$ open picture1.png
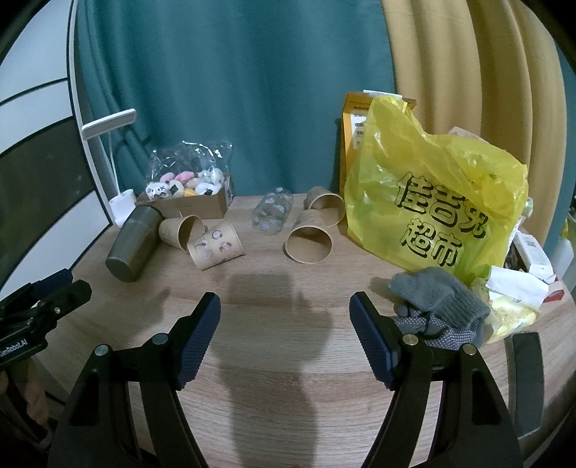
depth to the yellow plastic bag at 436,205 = 28.0cm
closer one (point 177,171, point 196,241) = Point 196,241
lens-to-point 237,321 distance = 28.0cm
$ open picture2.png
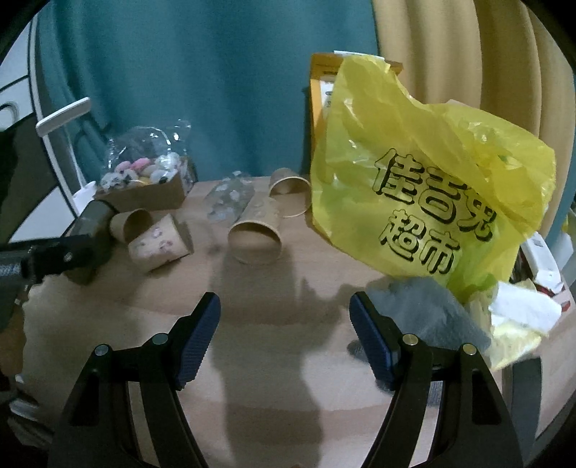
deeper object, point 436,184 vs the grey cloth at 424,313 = Point 436,184
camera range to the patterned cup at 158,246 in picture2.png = 27.1cm
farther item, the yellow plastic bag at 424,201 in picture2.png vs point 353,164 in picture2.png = Point 353,164 in picture2.png
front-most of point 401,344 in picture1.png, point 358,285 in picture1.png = Point 401,344 in picture1.png
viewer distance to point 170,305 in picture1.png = 30.4cm
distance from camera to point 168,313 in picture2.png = 24.1cm
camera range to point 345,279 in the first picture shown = 32.6cm
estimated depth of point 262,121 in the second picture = 40.1cm
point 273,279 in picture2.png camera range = 27.7cm
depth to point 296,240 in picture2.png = 33.1cm
